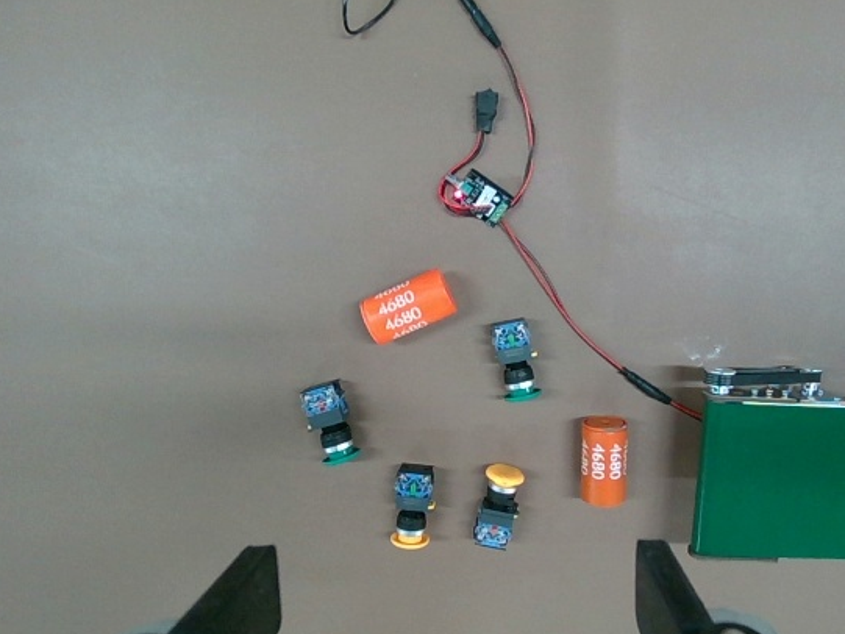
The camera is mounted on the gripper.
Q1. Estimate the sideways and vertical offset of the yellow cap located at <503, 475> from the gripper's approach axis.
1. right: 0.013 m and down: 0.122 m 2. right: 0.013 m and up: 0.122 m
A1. 1

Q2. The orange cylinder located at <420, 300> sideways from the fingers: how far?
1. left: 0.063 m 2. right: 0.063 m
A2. 1

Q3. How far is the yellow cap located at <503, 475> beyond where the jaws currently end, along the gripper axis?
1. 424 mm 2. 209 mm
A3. 1

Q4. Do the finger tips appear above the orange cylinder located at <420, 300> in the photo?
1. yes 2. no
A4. 2

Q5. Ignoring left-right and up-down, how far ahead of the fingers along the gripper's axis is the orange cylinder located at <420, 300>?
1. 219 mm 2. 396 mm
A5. 2

